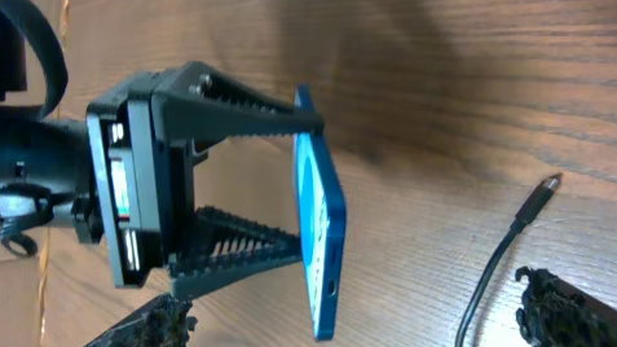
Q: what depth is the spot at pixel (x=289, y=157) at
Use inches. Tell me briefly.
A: The spot at pixel (x=289, y=157) sits 14.5 in from the camera.
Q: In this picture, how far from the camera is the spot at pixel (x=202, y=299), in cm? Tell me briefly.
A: The spot at pixel (x=202, y=299) has a depth from the camera of 45.4 cm.
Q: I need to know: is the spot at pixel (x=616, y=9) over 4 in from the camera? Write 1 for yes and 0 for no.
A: 1
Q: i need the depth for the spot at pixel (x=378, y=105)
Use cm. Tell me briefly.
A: The spot at pixel (x=378, y=105) is at a depth of 30.5 cm.
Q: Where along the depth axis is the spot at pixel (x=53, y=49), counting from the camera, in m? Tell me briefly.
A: The spot at pixel (x=53, y=49) appears at a camera distance of 0.203 m.
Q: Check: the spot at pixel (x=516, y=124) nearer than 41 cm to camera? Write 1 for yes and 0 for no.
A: 1
